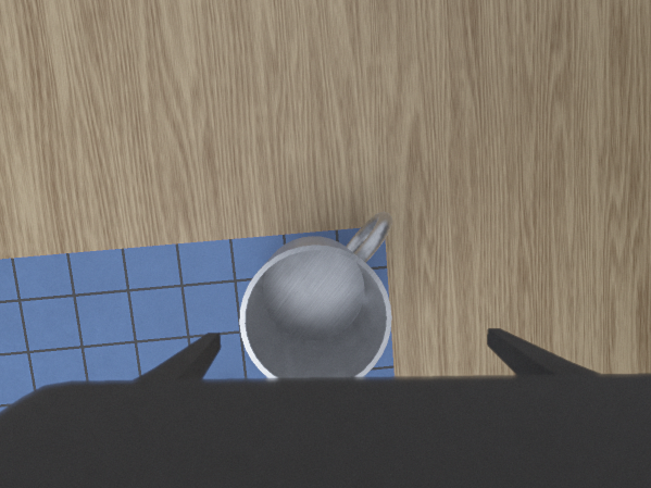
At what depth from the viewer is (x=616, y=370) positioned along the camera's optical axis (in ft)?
1.042

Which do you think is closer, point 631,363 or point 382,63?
point 382,63

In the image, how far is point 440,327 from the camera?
0.306 m

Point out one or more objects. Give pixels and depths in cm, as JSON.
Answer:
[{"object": "mug", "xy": [318, 308], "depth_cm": 29.4}]

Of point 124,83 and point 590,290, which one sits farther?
point 590,290

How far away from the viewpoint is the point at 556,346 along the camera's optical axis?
31.3cm

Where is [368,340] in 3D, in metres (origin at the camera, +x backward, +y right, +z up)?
(-0.238, 0.029, -0.066)

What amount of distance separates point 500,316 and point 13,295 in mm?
410

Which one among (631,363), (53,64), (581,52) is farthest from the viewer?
(631,363)

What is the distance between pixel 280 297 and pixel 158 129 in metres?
0.167

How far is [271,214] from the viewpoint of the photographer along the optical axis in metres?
0.290

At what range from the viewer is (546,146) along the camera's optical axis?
0.975 ft

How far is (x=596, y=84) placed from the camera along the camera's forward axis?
295mm

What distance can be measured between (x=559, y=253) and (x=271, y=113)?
27.2 centimetres

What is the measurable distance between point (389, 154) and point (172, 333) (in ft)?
0.772

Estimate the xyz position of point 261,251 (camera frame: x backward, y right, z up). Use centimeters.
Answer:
(-29.2, -5.4, -0.6)

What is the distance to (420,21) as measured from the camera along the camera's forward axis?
0.284 meters

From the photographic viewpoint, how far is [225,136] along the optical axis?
0.929 feet
